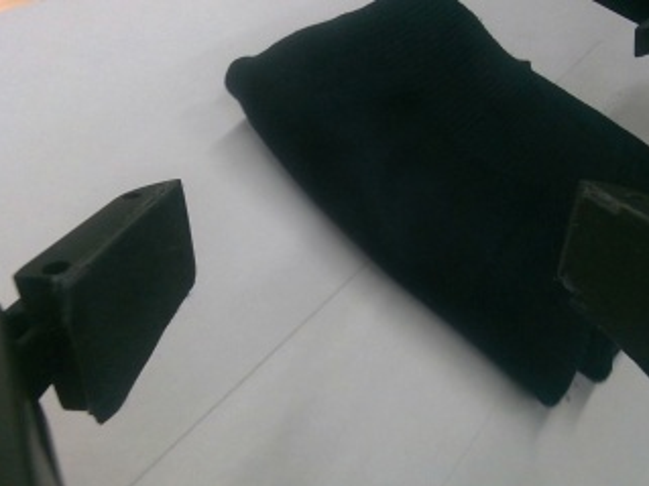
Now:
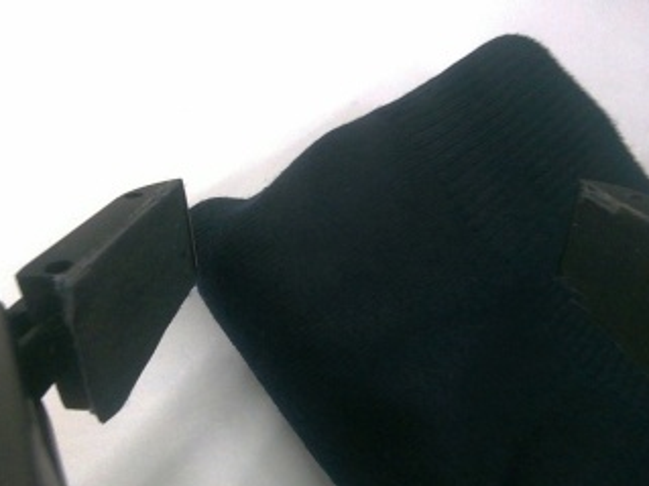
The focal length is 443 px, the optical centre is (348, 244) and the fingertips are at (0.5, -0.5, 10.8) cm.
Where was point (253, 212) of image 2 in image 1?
[265, 66]
